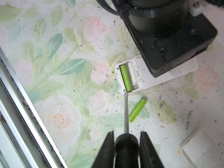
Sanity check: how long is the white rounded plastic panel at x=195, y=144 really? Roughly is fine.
56 mm.

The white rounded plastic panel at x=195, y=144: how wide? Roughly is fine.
39 mm.

